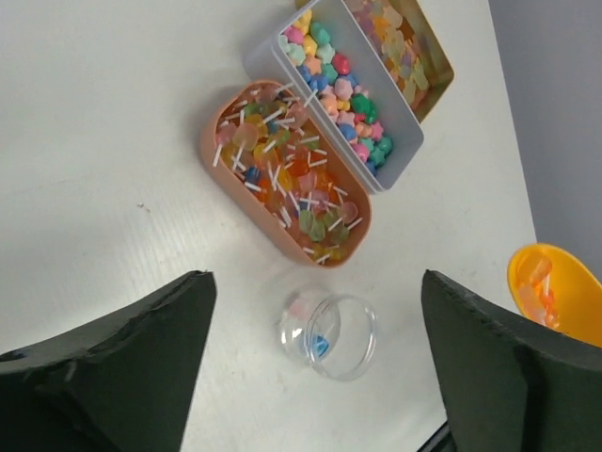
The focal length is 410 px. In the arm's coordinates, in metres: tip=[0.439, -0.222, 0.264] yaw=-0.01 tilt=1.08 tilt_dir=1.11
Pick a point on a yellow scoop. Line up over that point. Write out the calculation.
Yellow scoop: at (594, 322)
Going straight down, the gripper lands at: (134, 261)
Gap right in the picture ≈ 0.211 m
Gap up in the picture ≈ -0.037 m
Picture right, in the arm's axes = (cos(yaw), sin(yaw)) = (cos(-0.01), sin(-0.01)) = (1.000, -0.010)
Picture up, in the arm's axes = (-sin(yaw), cos(yaw)) = (0.010, 1.000)
Move = gap right · picture right + gap up · picture up = 0.211 · (1.000, -0.010) + (-0.037) · (0.010, 1.000) = (0.211, -0.039) m
Target = tip + move = (0.439, -0.222) + (0.211, -0.039) = (0.650, -0.261) m
Length of the move = √(0.211² + (-0.039)²) = 0.215 m
Lined up before the move (within 0.02 m)? 0.215 ≥ 0.02, so no
